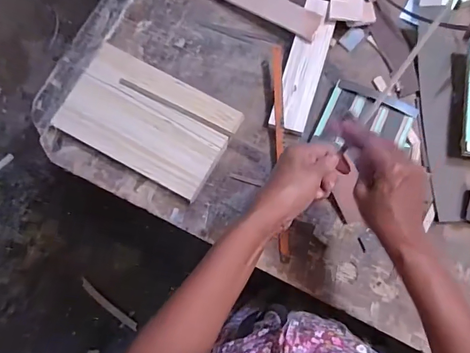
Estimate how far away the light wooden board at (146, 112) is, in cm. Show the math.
Opposite edges: (74, 83), (218, 161)
True size ≈ 23.5 cm
Size in the image = √((218 - 74)² + (161 - 83)²) = 164 px
Focal length ≈ 400 px
Depth = focal length × true size / size in the image = 400 × 23.5 / 164 = 57.3 cm
